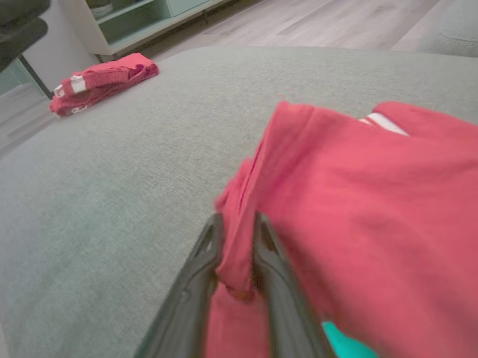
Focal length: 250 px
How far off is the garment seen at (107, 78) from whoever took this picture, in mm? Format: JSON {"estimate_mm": 365}
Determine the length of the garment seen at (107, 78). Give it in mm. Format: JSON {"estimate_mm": 180}
